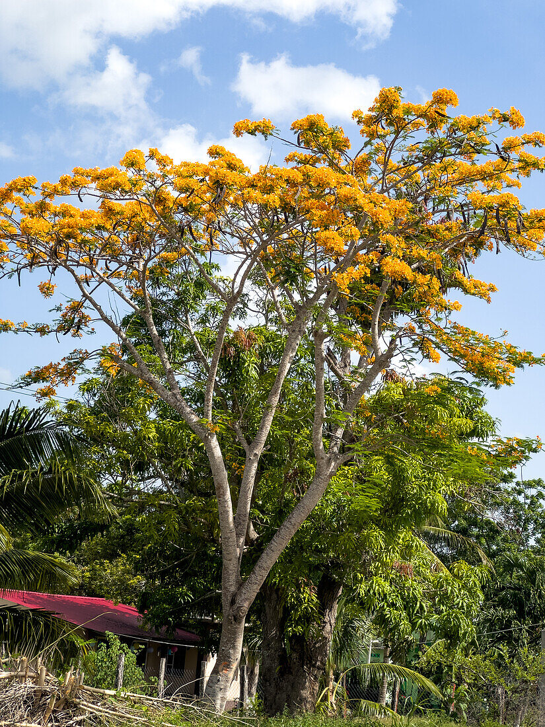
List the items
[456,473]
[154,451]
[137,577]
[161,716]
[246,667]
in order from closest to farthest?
[161,716], [456,473], [154,451], [246,667], [137,577]

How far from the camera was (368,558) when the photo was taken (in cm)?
1100

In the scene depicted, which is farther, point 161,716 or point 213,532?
point 213,532

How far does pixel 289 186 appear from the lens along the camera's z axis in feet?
30.8

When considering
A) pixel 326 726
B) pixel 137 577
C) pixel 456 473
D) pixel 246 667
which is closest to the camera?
pixel 326 726

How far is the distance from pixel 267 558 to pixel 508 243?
17.4 feet

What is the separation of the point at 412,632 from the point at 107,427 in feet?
19.6

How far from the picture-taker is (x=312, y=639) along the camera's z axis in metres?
11.9

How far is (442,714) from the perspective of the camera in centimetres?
1205

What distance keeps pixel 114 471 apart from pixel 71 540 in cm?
227

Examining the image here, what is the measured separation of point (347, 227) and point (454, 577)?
644 cm

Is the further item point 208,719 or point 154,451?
point 154,451

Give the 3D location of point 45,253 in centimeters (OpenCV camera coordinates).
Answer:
(-320, -155, 989)

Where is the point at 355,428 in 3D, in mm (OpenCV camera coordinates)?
(1191, 931, 10016)

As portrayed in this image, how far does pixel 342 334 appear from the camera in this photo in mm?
9664

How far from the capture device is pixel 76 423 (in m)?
12.0

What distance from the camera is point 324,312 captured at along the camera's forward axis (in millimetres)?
9055

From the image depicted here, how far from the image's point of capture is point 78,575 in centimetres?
842

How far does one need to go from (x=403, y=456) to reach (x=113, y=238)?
5.43 metres

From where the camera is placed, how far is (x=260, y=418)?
38.9 ft

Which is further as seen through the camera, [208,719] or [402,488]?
[402,488]

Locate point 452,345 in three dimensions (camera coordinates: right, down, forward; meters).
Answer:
(2.31, -0.22, 8.98)

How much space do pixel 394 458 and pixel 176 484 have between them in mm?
4367
